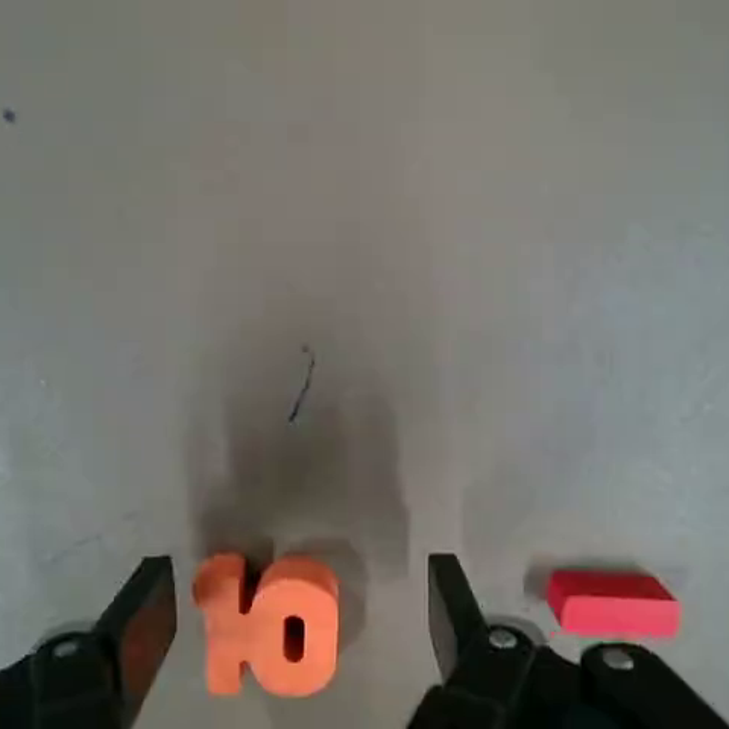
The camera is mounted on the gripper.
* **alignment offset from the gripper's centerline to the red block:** 78 millimetres to the right, 9 millimetres down
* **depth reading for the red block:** 158 millimetres
